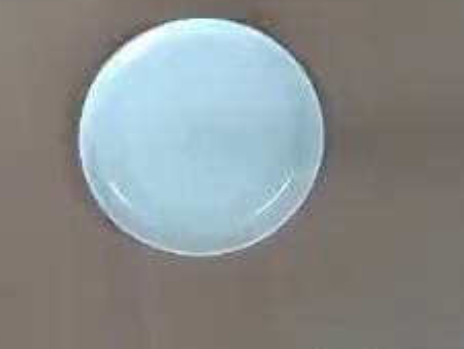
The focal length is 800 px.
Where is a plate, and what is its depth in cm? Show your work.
Pixel: (202, 115)
Opposite edges: (79, 137), (323, 137)
Apparent size = 323 - 79 = 244 px
Actual size ≈ 18.7 cm
Depth = focal length * actual size / apparent size = 800 * 18.7 / 244 = 61.3 cm
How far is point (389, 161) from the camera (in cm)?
62.7
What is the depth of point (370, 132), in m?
0.623
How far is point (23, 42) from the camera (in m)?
0.614
